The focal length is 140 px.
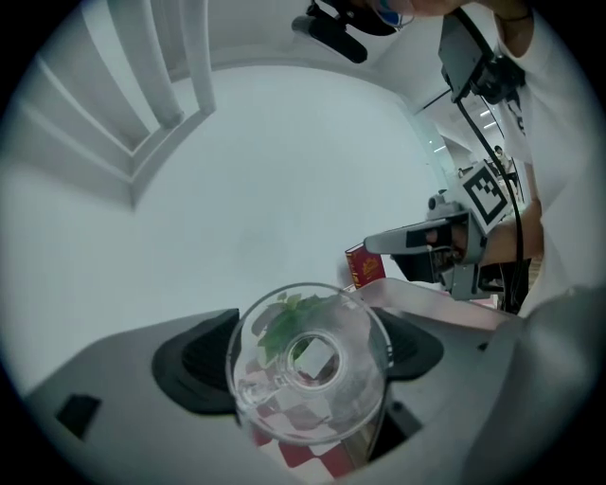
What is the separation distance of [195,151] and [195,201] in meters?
0.24

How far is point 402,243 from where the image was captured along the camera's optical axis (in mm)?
151

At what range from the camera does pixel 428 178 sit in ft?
3.48

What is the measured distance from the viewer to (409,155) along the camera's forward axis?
991mm

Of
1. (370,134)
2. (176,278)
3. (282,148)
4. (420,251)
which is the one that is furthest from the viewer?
(370,134)

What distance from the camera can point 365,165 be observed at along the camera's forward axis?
78.4 cm

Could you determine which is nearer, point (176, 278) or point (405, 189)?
point (176, 278)

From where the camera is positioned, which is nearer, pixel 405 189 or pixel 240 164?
pixel 240 164

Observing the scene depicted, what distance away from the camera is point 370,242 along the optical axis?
0.18 meters

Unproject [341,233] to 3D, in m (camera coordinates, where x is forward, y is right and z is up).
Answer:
(0.687, 0.187, 0.050)

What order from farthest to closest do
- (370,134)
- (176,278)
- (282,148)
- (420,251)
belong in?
(370,134), (282,148), (176,278), (420,251)

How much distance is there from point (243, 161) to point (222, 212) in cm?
24.7

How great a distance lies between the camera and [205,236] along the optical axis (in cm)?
48.5

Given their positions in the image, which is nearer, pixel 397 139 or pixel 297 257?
pixel 297 257

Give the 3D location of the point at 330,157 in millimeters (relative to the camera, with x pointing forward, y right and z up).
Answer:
(702, 150, 468)

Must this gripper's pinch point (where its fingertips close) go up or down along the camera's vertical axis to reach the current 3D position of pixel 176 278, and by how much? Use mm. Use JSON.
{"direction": "down", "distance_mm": 79}

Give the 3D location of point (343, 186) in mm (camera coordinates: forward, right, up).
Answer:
(713, 211, 305)

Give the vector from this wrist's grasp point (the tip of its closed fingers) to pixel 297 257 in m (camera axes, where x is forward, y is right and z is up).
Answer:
(0.499, -0.032, -0.005)

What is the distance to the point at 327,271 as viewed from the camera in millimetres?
650

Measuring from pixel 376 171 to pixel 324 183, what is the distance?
432mm

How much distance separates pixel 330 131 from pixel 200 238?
0.89 meters

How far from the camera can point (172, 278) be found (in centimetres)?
42.7

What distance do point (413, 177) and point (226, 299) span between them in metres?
1.53

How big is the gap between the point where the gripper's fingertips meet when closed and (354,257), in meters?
0.52

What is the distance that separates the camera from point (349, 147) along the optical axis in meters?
0.76

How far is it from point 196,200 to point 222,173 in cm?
15.4

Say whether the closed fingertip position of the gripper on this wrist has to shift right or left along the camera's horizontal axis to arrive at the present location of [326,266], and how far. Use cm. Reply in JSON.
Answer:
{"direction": "right", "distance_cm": 9.8}
